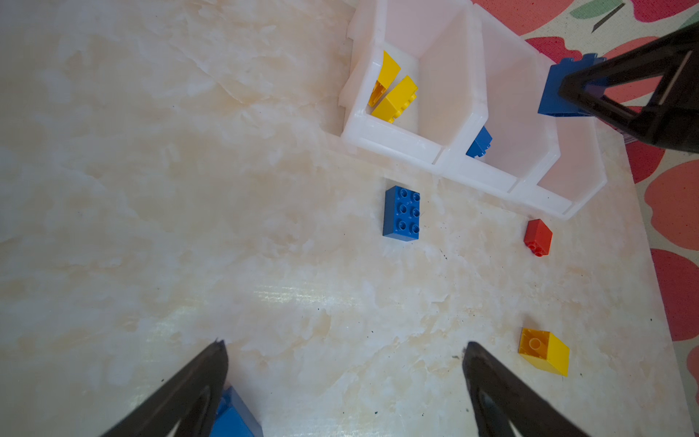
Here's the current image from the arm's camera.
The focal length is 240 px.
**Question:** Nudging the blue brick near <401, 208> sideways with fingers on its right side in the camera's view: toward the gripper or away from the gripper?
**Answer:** toward the gripper

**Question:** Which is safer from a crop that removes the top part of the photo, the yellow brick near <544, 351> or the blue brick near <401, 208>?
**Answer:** the yellow brick

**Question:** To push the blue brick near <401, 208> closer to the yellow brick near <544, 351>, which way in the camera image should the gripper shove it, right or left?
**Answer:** right

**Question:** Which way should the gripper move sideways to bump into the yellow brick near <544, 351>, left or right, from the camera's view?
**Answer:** right

